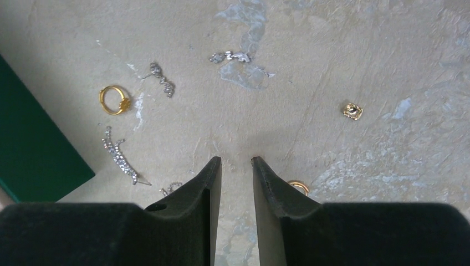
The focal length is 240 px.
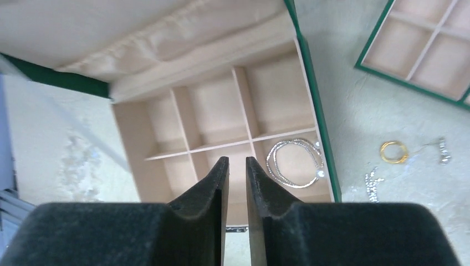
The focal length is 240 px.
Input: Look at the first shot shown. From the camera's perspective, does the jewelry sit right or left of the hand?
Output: left
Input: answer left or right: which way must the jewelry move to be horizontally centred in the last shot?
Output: left
